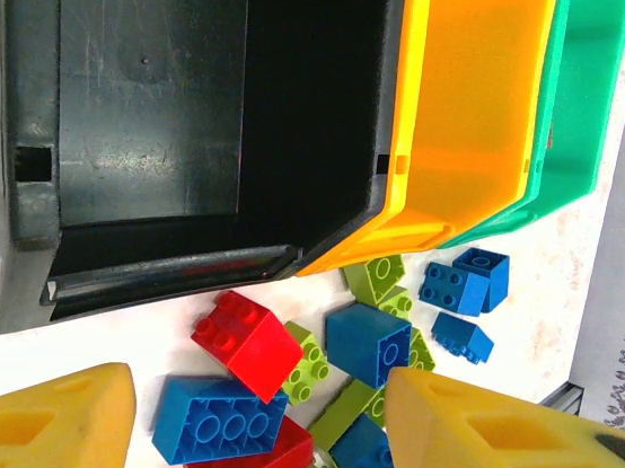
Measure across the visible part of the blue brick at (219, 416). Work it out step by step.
Actual size ≈ 3.7 cm
Edge pixels: (219, 378), (219, 458)
Apparent size = 458 − 378 = 80 px
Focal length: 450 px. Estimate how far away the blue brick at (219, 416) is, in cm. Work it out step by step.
Depth = focal length × actual size ÷ apparent size = 450 × 3.7 ÷ 80 = 20.8 cm
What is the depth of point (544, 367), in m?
0.57
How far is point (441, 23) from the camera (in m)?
0.25
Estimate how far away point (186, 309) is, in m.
0.21
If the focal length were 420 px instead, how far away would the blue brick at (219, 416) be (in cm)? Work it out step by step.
Depth = focal length × actual size ÷ apparent size = 420 × 3.7 ÷ 80 = 19.4 cm
